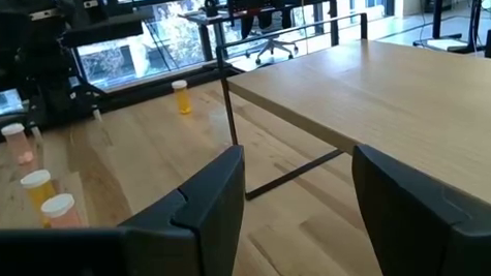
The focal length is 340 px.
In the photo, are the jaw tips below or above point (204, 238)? above
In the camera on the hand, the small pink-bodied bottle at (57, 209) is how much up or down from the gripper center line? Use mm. 143 mm down
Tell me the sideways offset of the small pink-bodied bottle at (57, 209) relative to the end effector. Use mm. 207 mm to the left
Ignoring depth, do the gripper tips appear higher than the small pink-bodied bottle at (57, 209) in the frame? yes
